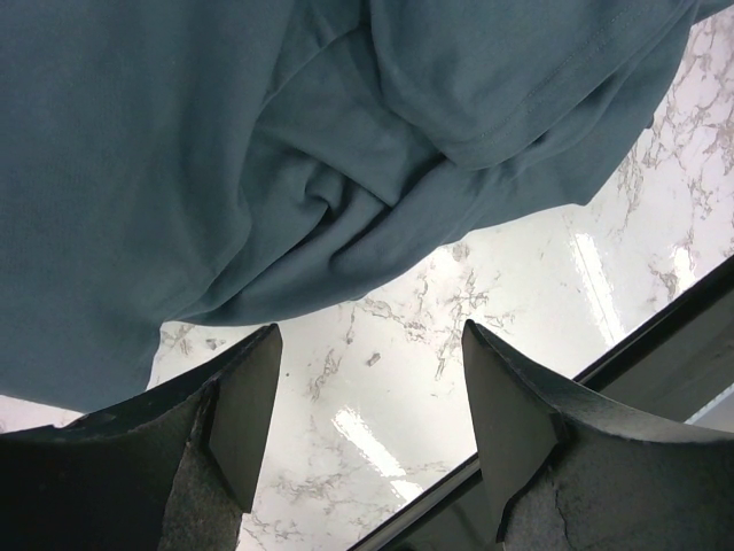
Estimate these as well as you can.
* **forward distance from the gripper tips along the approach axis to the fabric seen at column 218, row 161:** 9.1 cm
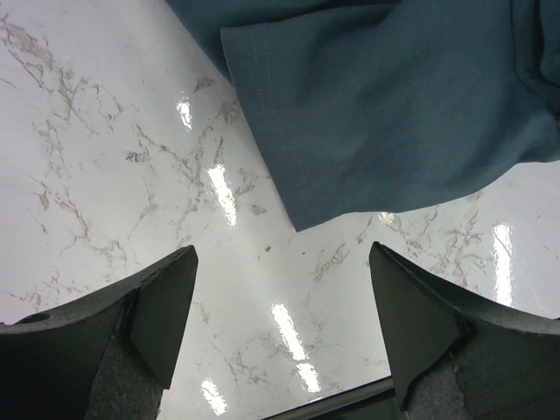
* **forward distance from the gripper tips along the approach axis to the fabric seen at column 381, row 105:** 10.4 cm
